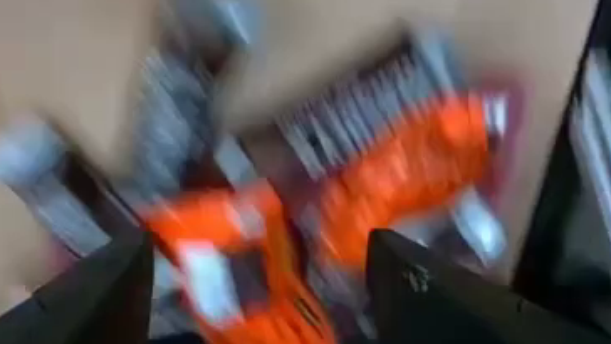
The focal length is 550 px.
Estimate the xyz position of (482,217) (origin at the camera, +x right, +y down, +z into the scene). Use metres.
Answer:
(0.061, 0.016, 0.204)

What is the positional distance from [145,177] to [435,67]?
105 mm

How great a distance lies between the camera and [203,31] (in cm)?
16.6

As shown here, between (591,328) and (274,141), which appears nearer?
(274,141)

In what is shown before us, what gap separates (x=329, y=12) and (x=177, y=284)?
110 mm

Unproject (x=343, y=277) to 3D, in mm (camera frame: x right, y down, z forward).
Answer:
(13, 39, 209)

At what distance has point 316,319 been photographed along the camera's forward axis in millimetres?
214

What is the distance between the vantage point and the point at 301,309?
20.8cm

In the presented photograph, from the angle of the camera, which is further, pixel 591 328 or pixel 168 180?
pixel 591 328

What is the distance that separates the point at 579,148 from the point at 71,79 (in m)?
0.193

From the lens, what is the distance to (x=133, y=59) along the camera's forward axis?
17.0 cm

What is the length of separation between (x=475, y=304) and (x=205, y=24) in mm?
121

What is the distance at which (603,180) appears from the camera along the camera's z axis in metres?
0.221

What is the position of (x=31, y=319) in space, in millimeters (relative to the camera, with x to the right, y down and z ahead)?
(-34, 18, 63)

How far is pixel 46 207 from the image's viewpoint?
176mm

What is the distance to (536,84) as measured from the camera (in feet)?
0.714

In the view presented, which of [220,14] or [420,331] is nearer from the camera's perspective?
[420,331]

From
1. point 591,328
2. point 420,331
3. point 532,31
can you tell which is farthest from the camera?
point 591,328

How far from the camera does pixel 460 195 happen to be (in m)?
0.197

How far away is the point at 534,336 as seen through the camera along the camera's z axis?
7.1 cm

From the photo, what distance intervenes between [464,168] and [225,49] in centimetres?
8.8

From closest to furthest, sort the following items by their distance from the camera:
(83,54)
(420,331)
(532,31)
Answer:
1. (420,331)
2. (83,54)
3. (532,31)
